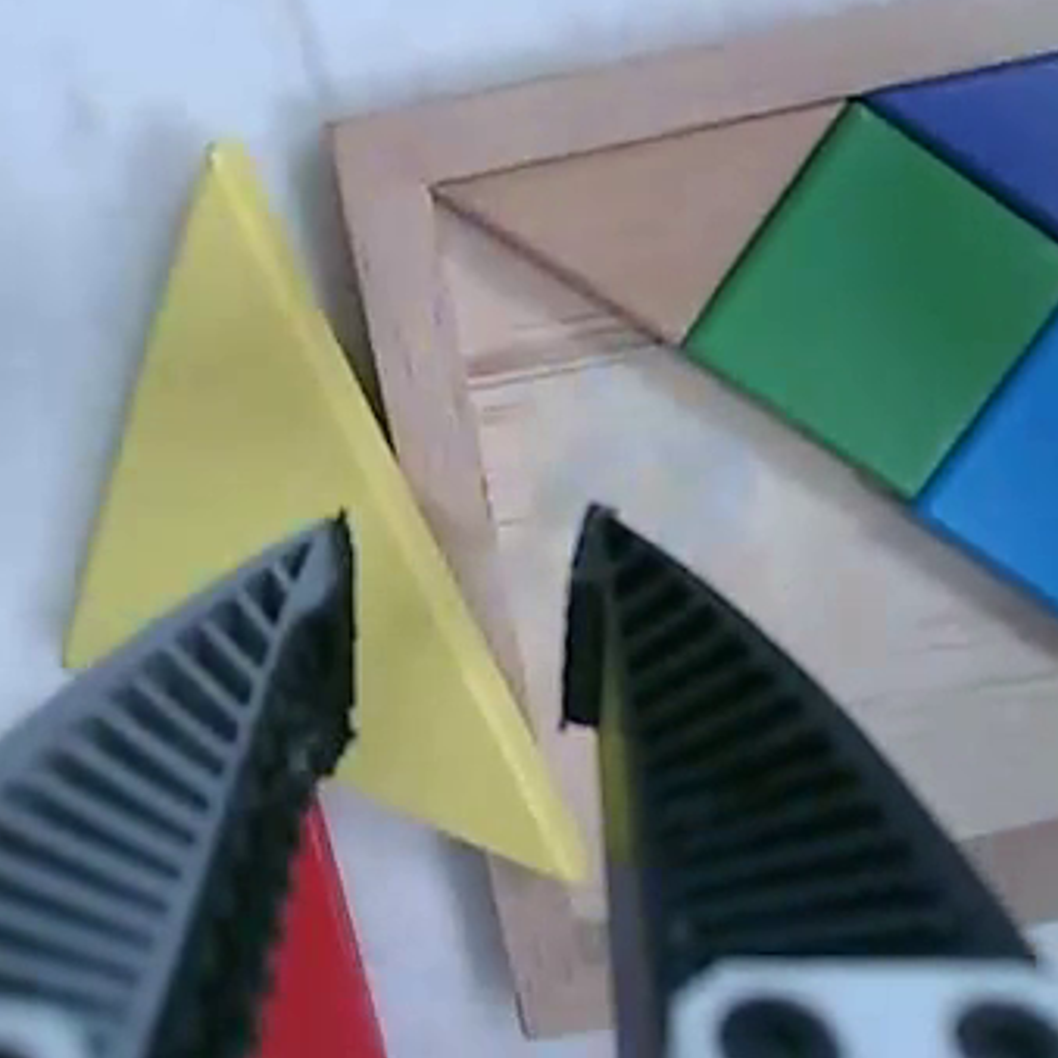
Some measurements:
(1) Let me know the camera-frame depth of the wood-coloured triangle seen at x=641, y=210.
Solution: 164 millimetres
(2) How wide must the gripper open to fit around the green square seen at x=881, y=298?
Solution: 34 millimetres
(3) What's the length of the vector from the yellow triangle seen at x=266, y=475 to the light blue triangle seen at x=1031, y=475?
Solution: 91 millimetres
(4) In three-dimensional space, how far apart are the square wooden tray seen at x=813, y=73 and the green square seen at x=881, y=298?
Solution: 27 millimetres
